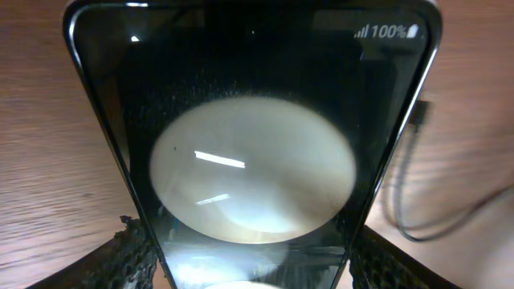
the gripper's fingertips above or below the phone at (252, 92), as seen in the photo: below
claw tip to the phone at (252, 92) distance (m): 0.056
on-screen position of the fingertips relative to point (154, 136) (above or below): below
